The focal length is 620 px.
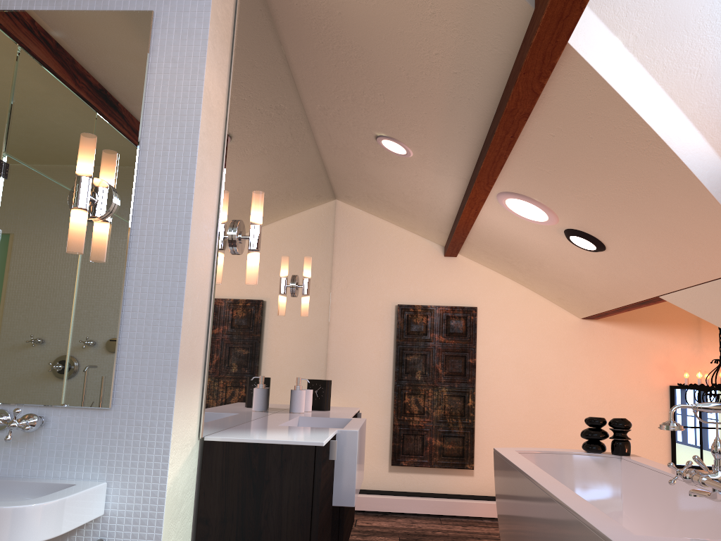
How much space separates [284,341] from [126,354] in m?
1.50

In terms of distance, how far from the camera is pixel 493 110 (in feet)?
8.28

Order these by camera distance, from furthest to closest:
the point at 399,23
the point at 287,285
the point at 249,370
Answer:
the point at 287,285 > the point at 249,370 > the point at 399,23

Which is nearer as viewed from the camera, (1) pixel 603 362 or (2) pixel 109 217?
(2) pixel 109 217

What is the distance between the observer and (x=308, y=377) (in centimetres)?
406

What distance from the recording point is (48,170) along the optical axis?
5.82ft

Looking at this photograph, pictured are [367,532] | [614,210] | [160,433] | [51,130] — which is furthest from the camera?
[367,532]

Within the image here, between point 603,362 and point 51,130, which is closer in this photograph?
point 51,130

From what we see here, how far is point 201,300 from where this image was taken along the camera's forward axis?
185cm

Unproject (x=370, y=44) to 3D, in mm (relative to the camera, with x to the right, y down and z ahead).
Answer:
(41, -1000, 2482)

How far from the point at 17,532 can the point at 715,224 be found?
2.53 meters

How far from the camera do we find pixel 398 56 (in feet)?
8.10

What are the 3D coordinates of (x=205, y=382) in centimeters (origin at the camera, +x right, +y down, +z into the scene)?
(-47, 27, 190)

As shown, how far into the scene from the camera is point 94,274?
5.61 feet

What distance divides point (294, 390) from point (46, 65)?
5.82 ft

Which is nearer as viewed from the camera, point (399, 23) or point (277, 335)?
point (399, 23)

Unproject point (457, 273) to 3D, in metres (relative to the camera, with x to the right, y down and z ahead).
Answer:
(0.80, -0.18, 5.16)

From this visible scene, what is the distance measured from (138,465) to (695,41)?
2.18 meters

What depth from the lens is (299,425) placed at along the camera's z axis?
112 inches

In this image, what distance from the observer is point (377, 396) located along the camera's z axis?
5.07 m

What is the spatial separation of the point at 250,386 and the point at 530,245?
2.26m

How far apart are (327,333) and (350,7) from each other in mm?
3113

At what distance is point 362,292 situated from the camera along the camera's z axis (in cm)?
518
